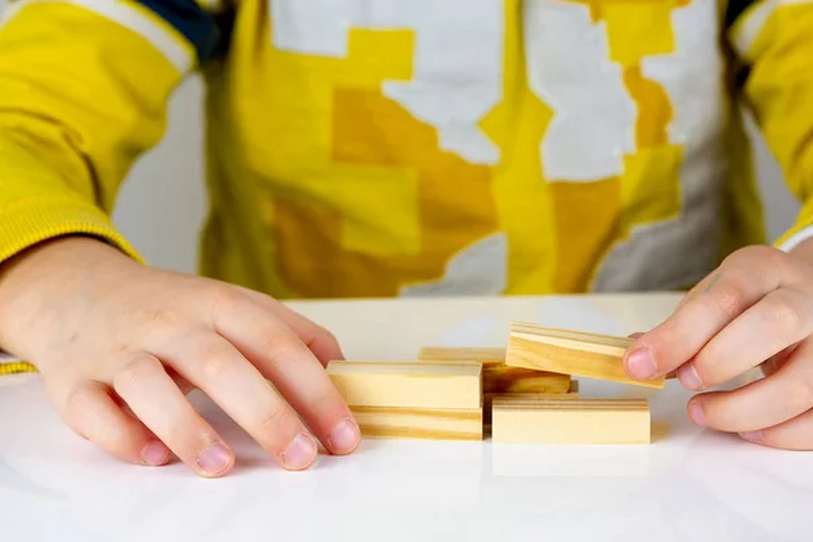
How long is the wooden block at [571, 354], as best you can tell?
Answer:
57 millimeters.
